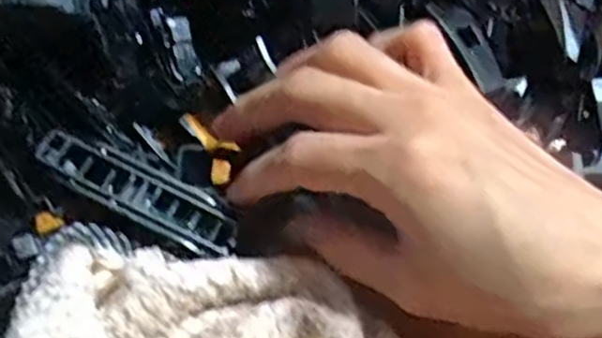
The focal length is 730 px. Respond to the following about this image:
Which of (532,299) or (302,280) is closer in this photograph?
(532,299)

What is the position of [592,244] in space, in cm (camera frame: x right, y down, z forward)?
(8.4, 2.2, 21.1)

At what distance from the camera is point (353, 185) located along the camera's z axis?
216mm

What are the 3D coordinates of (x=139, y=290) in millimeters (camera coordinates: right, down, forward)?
(-52, 39, 235)

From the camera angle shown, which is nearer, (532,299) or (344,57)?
(532,299)

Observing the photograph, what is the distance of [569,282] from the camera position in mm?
207

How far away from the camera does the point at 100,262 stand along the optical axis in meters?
0.255

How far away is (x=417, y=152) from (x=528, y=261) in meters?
0.044

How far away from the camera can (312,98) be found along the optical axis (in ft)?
0.761

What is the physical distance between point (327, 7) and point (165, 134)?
3.43 inches

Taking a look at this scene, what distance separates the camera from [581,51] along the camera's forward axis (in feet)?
0.963

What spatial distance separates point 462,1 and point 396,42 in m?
0.043

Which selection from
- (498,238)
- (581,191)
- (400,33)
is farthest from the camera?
(400,33)

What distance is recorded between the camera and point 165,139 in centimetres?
30.6

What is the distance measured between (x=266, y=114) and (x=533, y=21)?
0.122m

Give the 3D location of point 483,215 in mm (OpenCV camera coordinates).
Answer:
(51, 13, 204)

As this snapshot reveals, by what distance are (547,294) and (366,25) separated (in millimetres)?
121

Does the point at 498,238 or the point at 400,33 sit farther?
the point at 400,33

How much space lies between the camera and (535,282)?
0.680ft

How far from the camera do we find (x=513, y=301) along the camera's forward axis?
0.211 meters

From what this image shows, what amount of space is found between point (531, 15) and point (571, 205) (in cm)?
10.3

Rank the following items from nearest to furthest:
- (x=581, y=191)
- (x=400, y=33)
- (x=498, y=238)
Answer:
1. (x=498, y=238)
2. (x=581, y=191)
3. (x=400, y=33)

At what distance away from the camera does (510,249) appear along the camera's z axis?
0.204 meters
